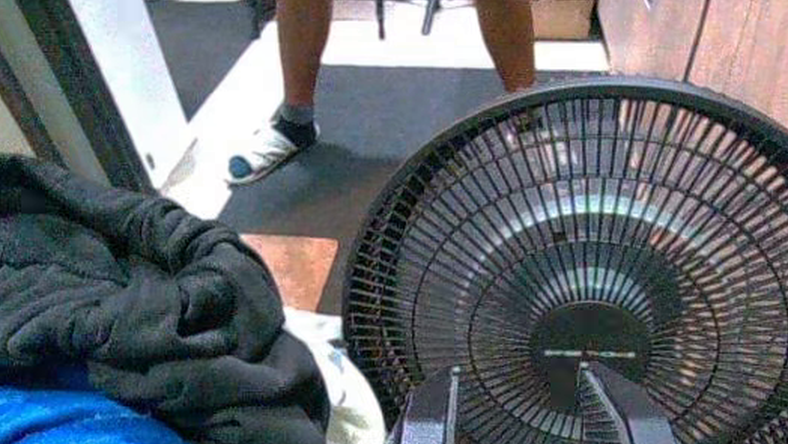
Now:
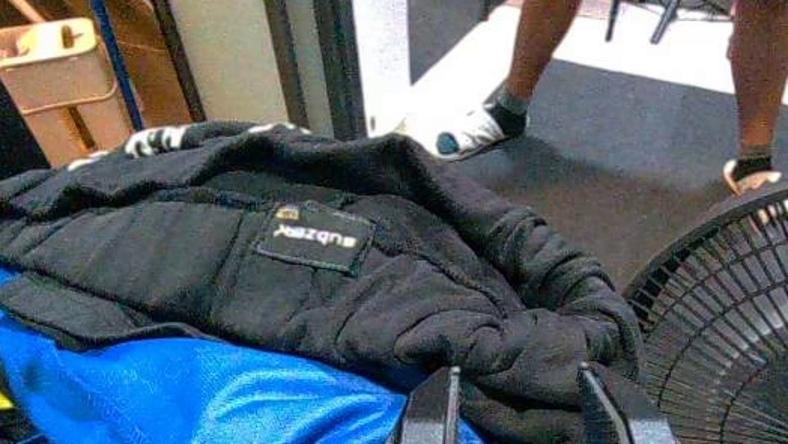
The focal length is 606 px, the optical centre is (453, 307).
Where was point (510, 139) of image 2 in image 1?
[303, 150]
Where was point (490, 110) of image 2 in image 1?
[276, 126]
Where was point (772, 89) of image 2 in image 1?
[522, 57]
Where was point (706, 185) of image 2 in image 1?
hidden
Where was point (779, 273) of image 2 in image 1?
[467, 210]
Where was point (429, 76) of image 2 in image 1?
[209, 103]
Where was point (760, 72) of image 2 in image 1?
[507, 44]
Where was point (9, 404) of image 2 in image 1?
out of view
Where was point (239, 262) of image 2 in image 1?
out of view
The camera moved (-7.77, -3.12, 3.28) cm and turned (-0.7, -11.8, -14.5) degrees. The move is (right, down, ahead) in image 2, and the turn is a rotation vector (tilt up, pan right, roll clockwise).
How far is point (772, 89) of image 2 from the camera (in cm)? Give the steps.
Match in image 1: (522, 57)
Lens distortion: small
With the camera's turn undone = (522, 57) rotated by (0.7, 11.8, 14.5) degrees = (720, 77)
Parallax in x = 720 - 772 = -52 px
Pixels from centre = 720 - 453 = 267 px
Depth = (focal length × move right - pixels from centre × move ahead) / parallax = (606 × (-7.77) - 267 × 3.28) / (-52) = (-4708.62 - 875.76) / (-52) = -5584.38 / (-52) = 107.4 cm
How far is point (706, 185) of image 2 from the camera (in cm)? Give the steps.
Match in image 1: hidden, so can't triangulate
Depth ≈ 116.1 cm
